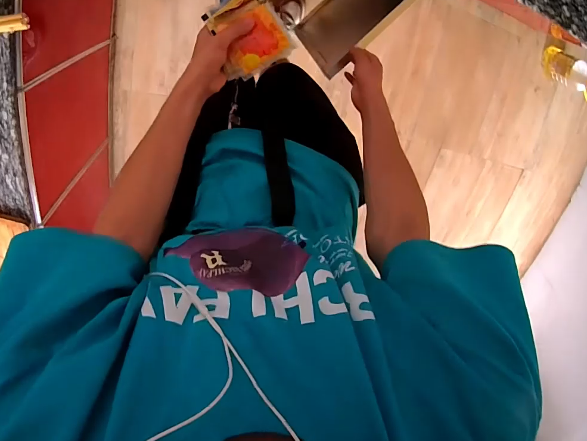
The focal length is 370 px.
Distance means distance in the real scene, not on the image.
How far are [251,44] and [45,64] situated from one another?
113.0cm

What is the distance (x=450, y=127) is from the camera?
1.414 metres

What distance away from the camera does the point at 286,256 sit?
0.327 m

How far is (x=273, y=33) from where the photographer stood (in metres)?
0.459

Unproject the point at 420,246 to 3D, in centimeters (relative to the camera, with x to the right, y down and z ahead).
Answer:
(13.7, 3.0, 37.4)

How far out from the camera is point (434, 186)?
1572mm

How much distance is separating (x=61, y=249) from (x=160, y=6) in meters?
1.060

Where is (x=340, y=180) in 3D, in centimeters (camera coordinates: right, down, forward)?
(7.0, -5.8, 53.7)

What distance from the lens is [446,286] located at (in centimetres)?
30.7

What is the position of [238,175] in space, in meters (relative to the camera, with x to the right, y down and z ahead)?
(-0.070, -0.058, 0.463)

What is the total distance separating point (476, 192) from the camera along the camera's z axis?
1.604 metres

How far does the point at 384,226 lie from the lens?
0.433 metres

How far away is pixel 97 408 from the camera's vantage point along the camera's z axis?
18.0 centimetres

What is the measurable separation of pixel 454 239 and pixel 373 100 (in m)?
1.425

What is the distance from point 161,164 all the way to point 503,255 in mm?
400

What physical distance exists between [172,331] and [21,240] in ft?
0.650

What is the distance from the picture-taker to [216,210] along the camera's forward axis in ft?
1.434
